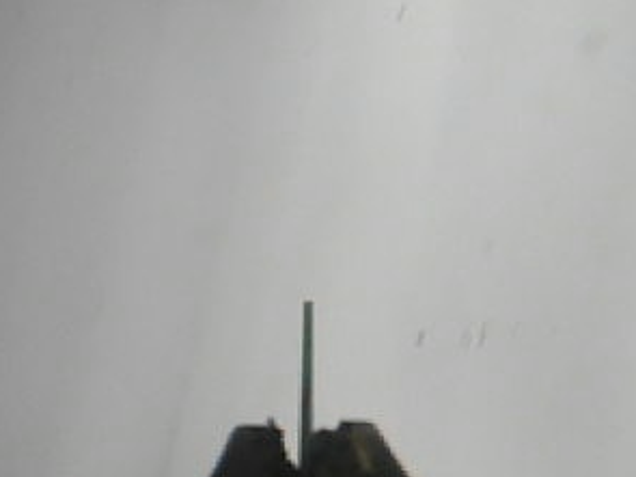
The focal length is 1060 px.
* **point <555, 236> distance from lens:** 0.27 meters
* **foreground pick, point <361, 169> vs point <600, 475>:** point <600, 475>
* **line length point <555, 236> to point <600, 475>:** 0.06 meters
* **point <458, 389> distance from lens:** 0.27 meters
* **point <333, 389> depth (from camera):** 0.28 meters
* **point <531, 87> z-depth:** 0.28 meters
